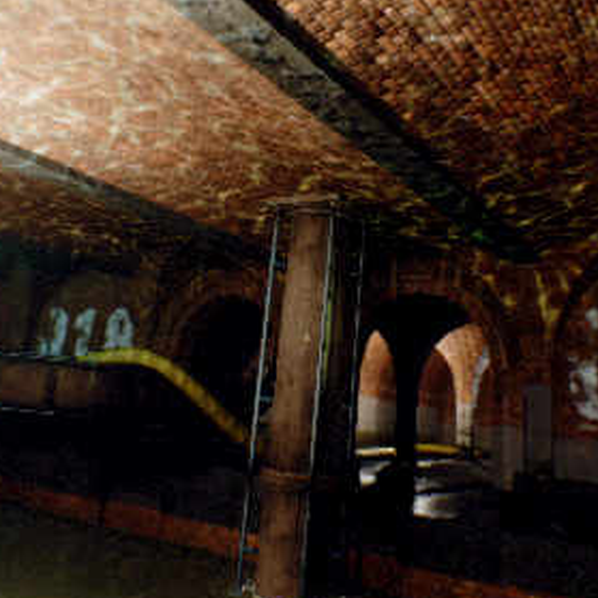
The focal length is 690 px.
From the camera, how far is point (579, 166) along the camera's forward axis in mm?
8548

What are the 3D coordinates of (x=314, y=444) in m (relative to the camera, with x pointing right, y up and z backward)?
(0.23, -2.02, -10.35)

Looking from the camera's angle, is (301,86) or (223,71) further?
(223,71)

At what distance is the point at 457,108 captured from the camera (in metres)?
6.91

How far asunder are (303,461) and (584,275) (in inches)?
234

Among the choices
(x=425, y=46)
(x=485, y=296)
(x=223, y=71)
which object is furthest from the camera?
(x=485, y=296)

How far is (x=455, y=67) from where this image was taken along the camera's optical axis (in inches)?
243

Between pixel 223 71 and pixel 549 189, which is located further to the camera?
pixel 549 189

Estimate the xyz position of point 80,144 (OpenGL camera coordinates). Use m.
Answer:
(-2.94, 2.12, -9.08)

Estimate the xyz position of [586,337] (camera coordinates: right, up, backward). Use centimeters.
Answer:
(524, -62, -1261)

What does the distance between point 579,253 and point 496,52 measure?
21.8 ft

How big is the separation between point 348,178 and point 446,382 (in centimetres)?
2624

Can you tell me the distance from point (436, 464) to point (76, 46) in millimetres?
16925

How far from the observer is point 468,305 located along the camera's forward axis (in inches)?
548

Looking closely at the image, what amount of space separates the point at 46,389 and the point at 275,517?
6.51 m

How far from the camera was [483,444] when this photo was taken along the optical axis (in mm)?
33917

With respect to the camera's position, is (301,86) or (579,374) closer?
(301,86)

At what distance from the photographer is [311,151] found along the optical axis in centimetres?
880

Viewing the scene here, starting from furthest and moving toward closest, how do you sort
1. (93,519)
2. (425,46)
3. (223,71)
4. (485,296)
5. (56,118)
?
(93,519) > (485,296) > (56,118) > (223,71) > (425,46)

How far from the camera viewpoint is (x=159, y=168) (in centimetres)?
994

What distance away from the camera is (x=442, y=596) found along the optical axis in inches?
436

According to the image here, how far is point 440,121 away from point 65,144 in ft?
16.5

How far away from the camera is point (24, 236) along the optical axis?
1479cm
